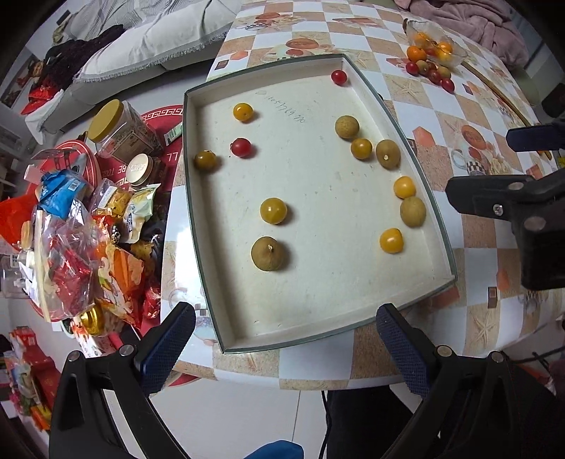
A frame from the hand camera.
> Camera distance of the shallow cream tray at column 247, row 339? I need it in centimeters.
18 centimeters
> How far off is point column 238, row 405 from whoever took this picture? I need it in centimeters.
71 centimeters
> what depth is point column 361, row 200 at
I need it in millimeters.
193 millimeters
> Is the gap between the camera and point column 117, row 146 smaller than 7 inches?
nope
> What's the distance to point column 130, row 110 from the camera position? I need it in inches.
13 inches
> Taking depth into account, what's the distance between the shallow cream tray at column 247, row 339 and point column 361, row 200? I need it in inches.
7 inches
